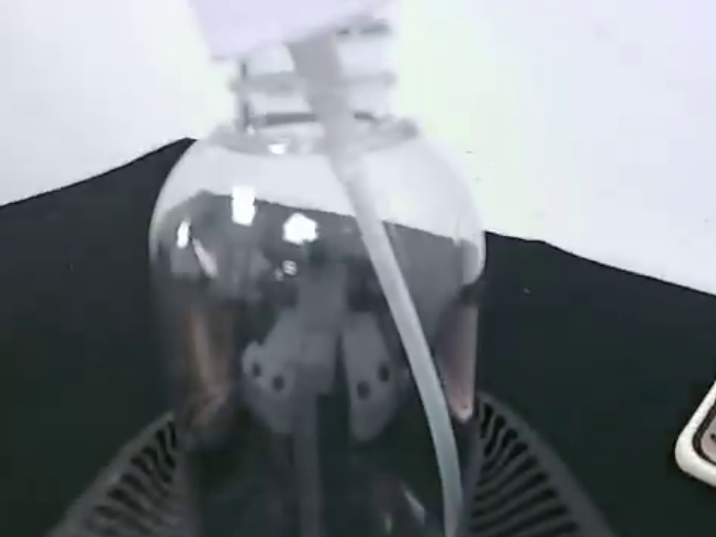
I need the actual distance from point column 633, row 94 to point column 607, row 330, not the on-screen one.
In the real scene, point column 633, row 94 and point column 607, row 330 are separated by 129 mm, point to point.

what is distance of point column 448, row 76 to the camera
Along the camera's viewing axis, point column 448, row 76 is 401 mm out.

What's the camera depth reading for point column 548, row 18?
Seen from the camera, point column 548, row 18 lies at a depth of 351 mm.

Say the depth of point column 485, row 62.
The depth of point column 485, row 62 is 383 mm.

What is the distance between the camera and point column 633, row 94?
From the viewpoint of this photo, point column 633, row 94 is 340 mm away.

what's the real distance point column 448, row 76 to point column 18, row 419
The distance separating point column 448, row 76 and point column 18, row 419 is roughly 286 mm.

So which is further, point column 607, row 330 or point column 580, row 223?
Between point column 607, row 330 and point column 580, row 223, the greater distance from the camera belongs to point column 580, row 223.

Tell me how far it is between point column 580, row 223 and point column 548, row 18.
Straight-line distance, point column 580, row 223 to point column 548, row 18: 109 mm.

